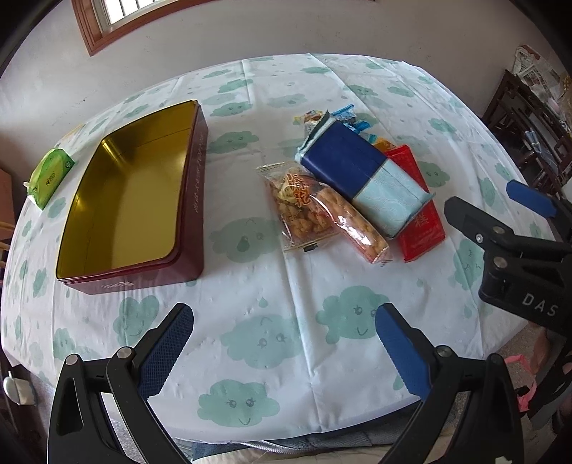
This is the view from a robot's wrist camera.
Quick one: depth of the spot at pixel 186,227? Around 6.2 inches.
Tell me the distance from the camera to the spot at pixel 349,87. Around 12.7 inches.
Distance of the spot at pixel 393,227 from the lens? Around 6.5 inches.
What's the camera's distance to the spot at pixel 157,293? Around 7.0 inches.
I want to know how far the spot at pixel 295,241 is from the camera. Around 7.3 inches.
